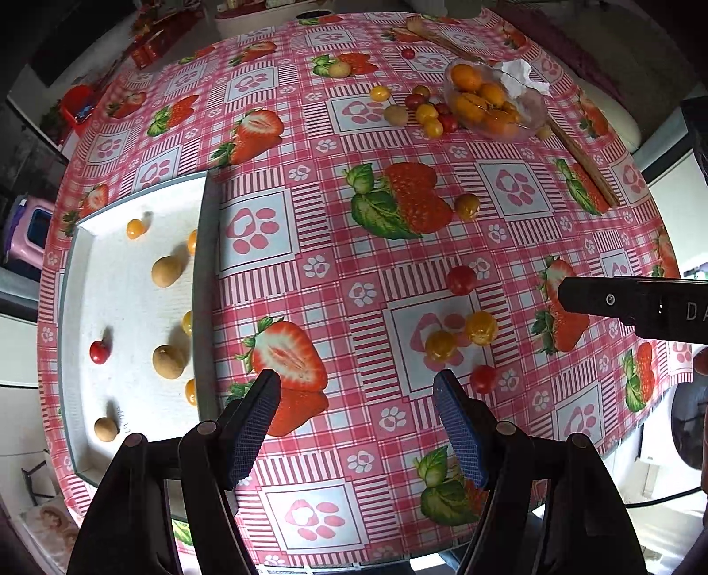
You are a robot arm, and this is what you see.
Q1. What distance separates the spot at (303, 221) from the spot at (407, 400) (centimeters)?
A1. About 16.1 centimeters.

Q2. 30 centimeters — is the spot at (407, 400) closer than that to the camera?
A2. Yes.

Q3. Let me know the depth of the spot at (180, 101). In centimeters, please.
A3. About 26.2 centimeters.

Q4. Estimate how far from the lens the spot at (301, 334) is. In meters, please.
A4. About 0.196 meters.

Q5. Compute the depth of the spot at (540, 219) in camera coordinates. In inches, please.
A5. About 8.5 inches.

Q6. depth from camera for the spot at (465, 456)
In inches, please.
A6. About 2.9 inches.

